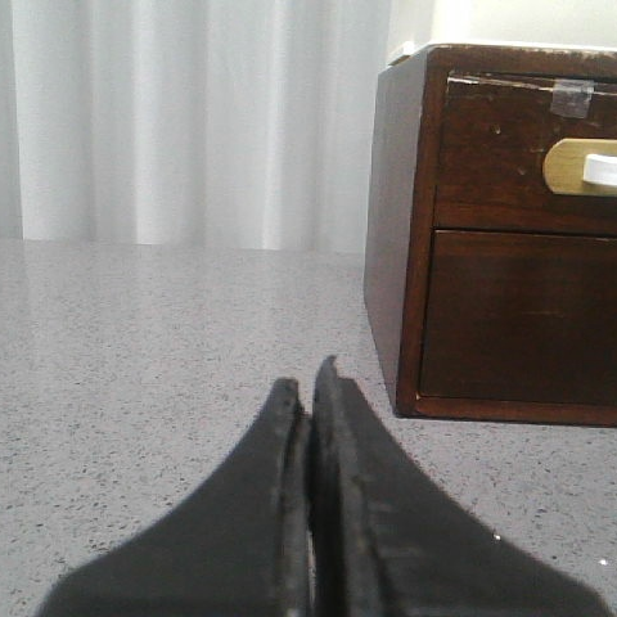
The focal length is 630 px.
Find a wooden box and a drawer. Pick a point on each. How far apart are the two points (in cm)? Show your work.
Wooden box: pixel (537, 292), depth ≈ 35.7 cm
Drawer: pixel (606, 321), depth ≈ 36.1 cm
Difference across the image ≈ 4.3 cm
Depth difference = 36.1 - 35.7 = 0.4 cm
Straight-line distance = √(difference across the image² + depth difference²) = √(4.3² + 0.4²) = 4.3 cm
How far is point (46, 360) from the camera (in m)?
0.444
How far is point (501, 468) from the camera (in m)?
0.332
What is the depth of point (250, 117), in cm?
75.5
